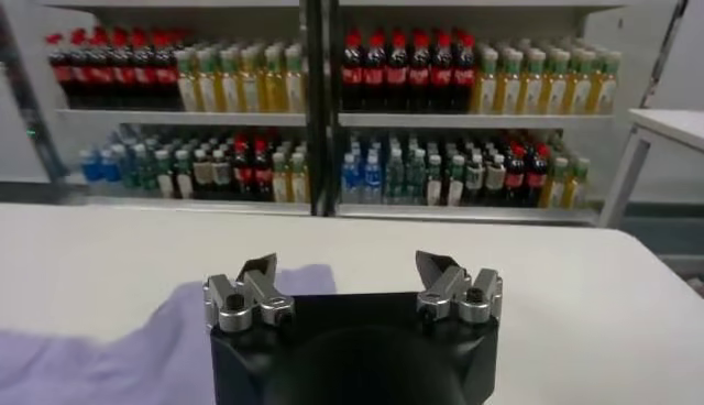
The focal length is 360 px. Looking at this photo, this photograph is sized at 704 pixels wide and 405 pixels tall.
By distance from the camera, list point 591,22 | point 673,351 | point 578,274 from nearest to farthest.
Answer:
point 673,351 < point 578,274 < point 591,22

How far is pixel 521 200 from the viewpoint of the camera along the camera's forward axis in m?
1.298

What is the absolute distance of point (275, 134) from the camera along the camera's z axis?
140.1cm

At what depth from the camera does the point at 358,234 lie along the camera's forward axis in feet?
1.386

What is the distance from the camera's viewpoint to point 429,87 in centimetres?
117.2

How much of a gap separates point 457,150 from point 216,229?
1.084 meters

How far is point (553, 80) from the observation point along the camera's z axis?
111.9 centimetres

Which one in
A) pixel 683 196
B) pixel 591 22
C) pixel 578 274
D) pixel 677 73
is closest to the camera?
pixel 578 274

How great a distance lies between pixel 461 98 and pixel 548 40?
1.666 feet

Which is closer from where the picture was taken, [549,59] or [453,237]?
[453,237]

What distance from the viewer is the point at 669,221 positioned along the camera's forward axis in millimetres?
2135

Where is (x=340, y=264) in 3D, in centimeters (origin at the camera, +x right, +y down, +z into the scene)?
(-1.6, 6.3, 37.6)

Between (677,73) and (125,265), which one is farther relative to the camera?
(677,73)

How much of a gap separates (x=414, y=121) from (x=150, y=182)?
0.990 metres

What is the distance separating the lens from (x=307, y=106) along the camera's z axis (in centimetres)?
112.1

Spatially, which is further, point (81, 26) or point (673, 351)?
point (81, 26)

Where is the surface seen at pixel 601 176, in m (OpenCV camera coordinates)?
(0.858, -0.096, 1.249)

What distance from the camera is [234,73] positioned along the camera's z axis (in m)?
1.179

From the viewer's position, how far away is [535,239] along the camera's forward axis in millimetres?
418

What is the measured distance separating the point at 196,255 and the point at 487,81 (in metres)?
1.051

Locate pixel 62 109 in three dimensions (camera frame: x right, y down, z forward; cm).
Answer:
(-100.4, -32.3, 122.0)

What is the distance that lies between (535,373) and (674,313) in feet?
0.536

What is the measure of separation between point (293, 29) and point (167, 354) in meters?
1.334
